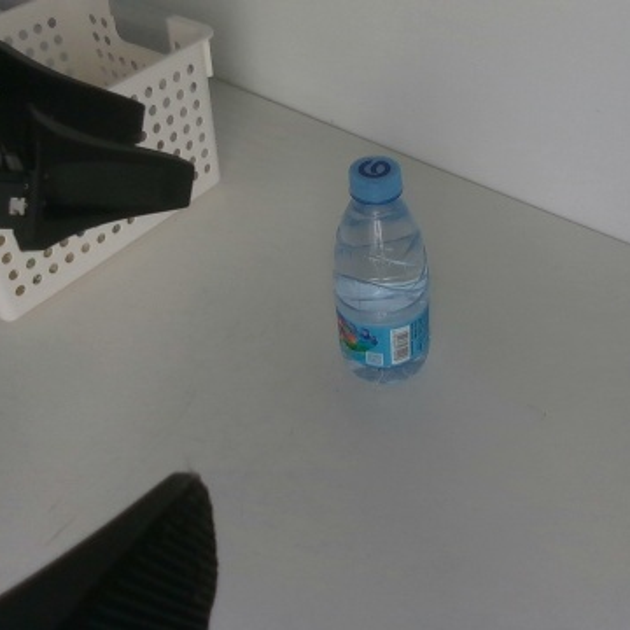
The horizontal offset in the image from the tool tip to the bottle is 2.6 cm to the left.
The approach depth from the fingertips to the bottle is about 36.1 cm.
